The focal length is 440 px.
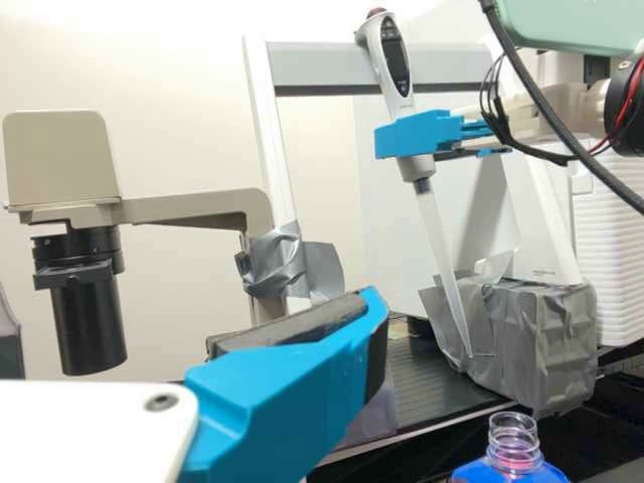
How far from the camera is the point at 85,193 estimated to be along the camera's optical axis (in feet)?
1.049

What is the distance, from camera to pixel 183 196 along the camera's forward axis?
35.3 centimetres

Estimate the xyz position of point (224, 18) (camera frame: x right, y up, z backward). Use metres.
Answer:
(-0.245, 0.562, -1.115)

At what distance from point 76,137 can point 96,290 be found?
0.371 feet

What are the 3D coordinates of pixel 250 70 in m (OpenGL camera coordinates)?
(-0.068, 0.161, -0.415)

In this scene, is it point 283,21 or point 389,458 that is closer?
point 389,458

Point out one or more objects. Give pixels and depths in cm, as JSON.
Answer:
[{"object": "pipette", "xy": [394, 70], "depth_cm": 41.3}]

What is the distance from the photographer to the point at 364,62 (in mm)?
441

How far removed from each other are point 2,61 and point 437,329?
1.070 metres

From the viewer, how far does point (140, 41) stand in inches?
41.33

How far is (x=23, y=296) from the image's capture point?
39.37 inches

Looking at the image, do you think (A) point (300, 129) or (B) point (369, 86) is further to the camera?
(A) point (300, 129)

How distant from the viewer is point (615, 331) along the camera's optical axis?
45.5 cm

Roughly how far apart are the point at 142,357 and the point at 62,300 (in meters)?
0.845

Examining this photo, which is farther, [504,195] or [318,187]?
[318,187]

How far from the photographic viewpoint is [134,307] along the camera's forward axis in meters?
1.090

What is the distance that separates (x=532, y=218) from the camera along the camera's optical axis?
458 mm

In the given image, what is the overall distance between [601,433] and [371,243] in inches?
17.62
